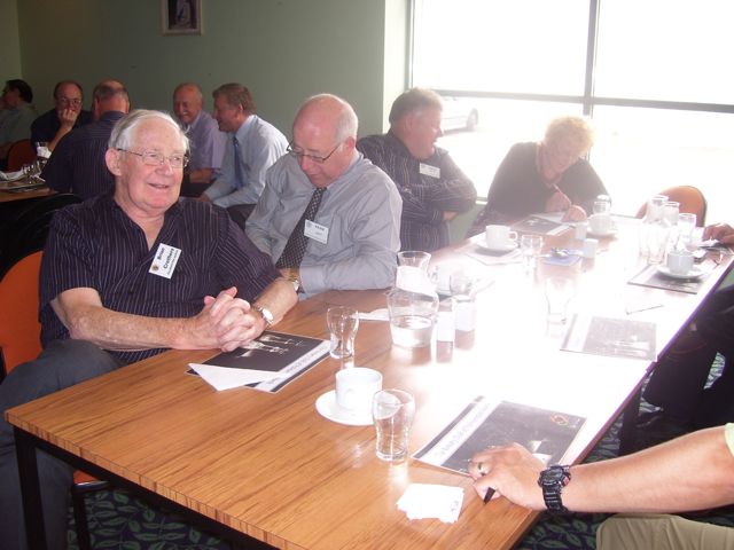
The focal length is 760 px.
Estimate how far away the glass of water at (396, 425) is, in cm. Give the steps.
Edge pixels: (394, 388), (389, 462)
Physical span ≈ 12.4 cm
Span in the image = √((394 - 389)² + (462 - 388)²) = 74 px
Distance from the camera = focal length × physical span / span in the image = 760 × 12.4 / 74 = 127.4 cm
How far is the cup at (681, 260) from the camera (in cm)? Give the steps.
Edge pixels: (665, 262), (693, 262)
Physical span ≈ 9.2 cm
Span in the image = 693 - 665 = 28 px
Distance from the camera = focal length × physical span / span in the image = 760 × 9.2 / 28 = 249.7 cm
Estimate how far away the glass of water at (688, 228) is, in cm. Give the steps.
Edge pixels: (687, 213), (687, 248)
Physical span ≈ 13.1 cm
Span in the image = 248 - 213 = 35 px
Distance from the camera = focal length × physical span / span in the image = 760 × 13.1 / 35 = 284.5 cm
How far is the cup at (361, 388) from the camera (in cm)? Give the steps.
Edge pixels: (367, 367), (367, 416)
Physical span ≈ 9.1 cm
Span in the image = 416 - 367 = 49 px
Distance from the camera = focal length × physical span / span in the image = 760 × 9.1 / 49 = 141.1 cm
